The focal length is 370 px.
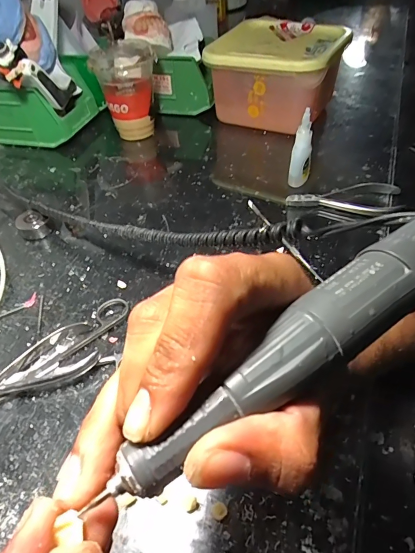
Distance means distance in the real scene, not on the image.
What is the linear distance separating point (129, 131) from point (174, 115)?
10.4 centimetres

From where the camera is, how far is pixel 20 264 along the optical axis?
39.0cm

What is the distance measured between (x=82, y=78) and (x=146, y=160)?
156 millimetres

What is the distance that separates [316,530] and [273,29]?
65.8 centimetres

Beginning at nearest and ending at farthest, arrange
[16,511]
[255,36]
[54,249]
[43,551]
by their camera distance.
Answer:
[43,551] < [16,511] < [54,249] < [255,36]

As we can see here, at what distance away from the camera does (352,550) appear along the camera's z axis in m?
0.206

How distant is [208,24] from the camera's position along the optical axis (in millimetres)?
781

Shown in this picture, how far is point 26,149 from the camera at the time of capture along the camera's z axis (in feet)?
1.904

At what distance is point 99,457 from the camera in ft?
0.359

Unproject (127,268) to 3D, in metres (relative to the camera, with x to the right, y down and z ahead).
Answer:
(-0.081, -0.008, 0.373)

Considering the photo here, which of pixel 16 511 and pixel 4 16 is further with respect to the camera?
pixel 4 16

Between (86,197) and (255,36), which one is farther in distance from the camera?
(255,36)

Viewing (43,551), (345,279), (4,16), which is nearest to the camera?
(43,551)

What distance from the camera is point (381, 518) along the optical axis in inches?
8.47

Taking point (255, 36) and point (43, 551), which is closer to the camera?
point (43, 551)

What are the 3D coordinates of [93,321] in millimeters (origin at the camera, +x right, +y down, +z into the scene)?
(-101, 40, 326)

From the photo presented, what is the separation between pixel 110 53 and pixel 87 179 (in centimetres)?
20.9

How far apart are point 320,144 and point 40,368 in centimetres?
43.8

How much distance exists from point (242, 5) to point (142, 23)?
834 mm

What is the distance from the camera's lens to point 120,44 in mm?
538

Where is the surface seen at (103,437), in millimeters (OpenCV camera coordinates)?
(-32, 50, 113)

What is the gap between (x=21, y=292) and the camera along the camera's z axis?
36.0cm

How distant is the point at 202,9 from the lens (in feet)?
2.491
